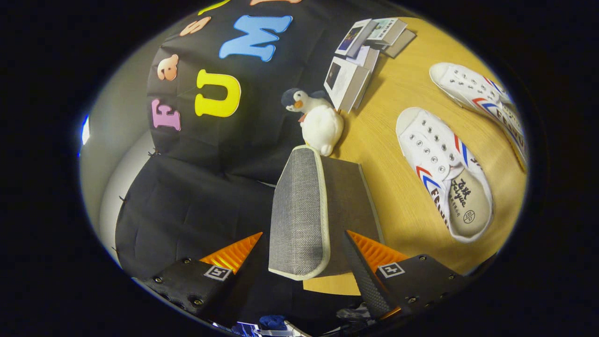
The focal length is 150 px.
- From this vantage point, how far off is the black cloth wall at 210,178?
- 100.6 centimeters
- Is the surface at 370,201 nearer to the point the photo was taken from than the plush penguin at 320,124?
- yes
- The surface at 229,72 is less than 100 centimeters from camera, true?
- yes
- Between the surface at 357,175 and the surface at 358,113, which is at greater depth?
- the surface at 358,113
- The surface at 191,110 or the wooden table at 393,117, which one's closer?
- the wooden table at 393,117
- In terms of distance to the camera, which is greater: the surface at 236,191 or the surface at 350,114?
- the surface at 236,191
